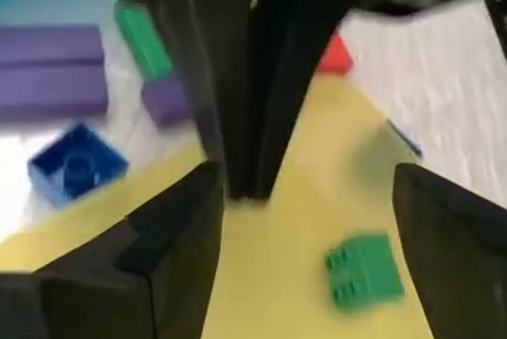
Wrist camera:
Input: Guess how far the small blue block @ 78,162 is from the lens.
Output: ~8 in
Input: Can the hand, opened 0.6 in, get around the small green block @ 365,269?
Output: Nope
Input: distance camera the long purple block @ 22,91
Output: ~9 in
